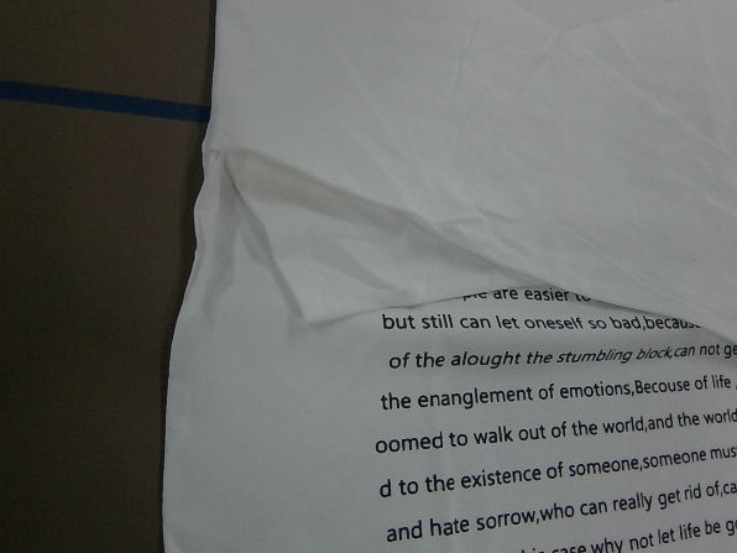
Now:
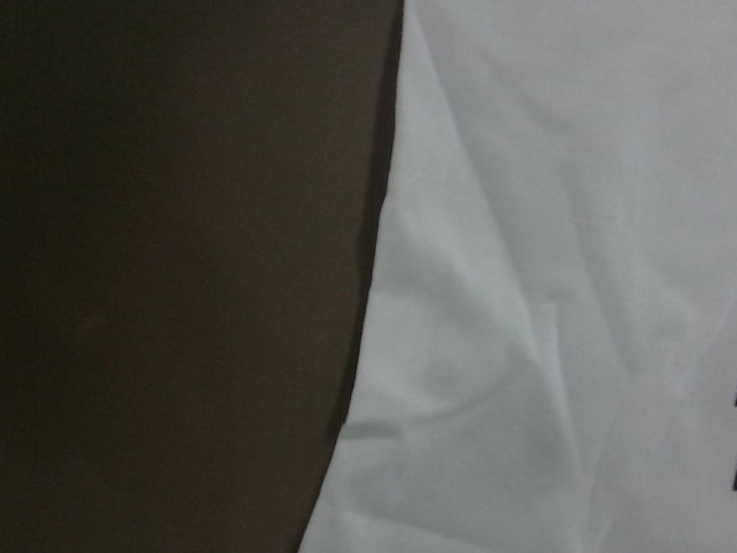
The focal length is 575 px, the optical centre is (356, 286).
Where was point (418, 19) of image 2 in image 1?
[174, 534]
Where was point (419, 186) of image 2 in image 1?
out of view
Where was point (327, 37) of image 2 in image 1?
out of view
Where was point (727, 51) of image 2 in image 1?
[340, 498]
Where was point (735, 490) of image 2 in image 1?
out of view
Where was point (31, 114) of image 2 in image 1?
out of view
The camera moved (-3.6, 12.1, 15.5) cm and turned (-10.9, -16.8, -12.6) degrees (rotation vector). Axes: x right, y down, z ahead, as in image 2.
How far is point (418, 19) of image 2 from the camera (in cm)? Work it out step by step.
Same point in image 1: (174, 534)
Lens distortion: small
Corrected for the turn = (174, 534) rotated by (10.9, 16.8, 12.6) degrees = (320, 381)
Disparity in y = 381 - 19 = 362 px
Pixels from centre = 381 - 286 = 95 px
Depth = (focal length * move down - pixels from centre * move ahead) / disparity = (575 * 12.1 - 95 * 15.5) / 362 = (6957.5 - 1472.5) / 362 = 5485 / 362 = 15.2 cm
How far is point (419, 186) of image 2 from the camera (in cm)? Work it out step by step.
Same point in image 1: out of view, so can't triangulate
Estimated depth ~ 15.2 cm
